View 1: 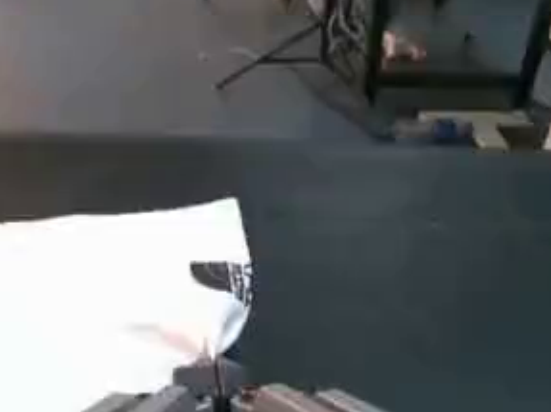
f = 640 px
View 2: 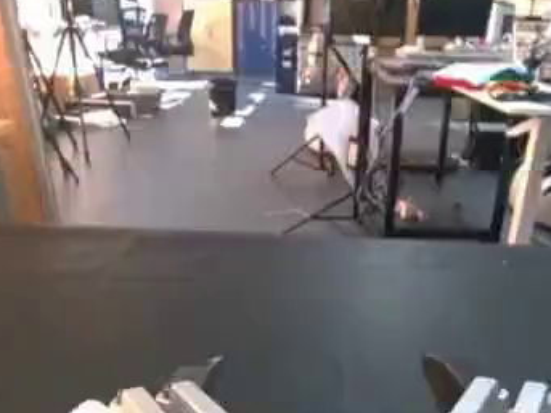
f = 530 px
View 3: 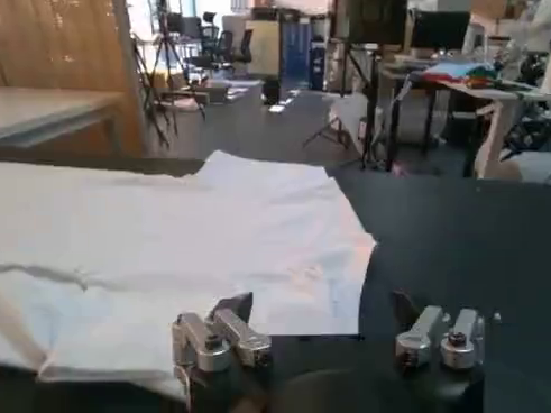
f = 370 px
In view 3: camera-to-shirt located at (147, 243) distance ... 39.3cm.
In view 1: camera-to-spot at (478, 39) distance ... 277.7cm.
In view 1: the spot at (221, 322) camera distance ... 24.4cm.
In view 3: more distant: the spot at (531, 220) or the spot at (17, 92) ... The spot at (17, 92).
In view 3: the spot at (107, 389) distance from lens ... 23.3cm.
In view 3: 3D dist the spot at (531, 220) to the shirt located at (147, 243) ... 44.8cm.
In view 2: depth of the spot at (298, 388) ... 37.7cm.
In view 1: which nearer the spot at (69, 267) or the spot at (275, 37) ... The spot at (69, 267).
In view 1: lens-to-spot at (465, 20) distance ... 295.6cm.
